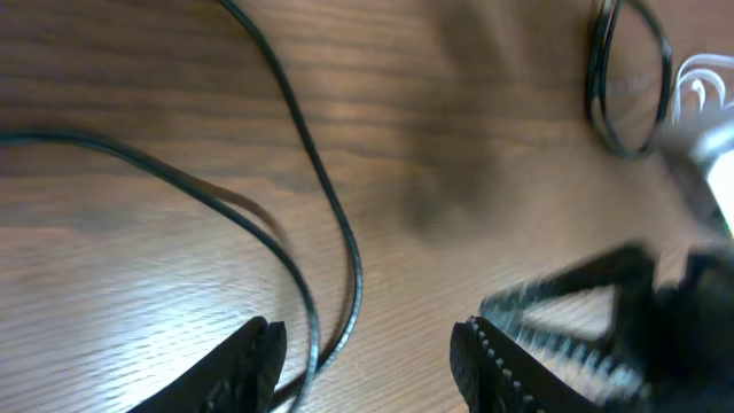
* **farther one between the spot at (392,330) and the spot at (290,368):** the spot at (392,330)
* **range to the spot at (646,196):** 0.397 m
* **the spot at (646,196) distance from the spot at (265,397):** 0.449 m
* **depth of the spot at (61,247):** 0.141 m
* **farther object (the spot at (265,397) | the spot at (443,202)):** the spot at (443,202)
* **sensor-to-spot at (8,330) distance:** 0.135 m
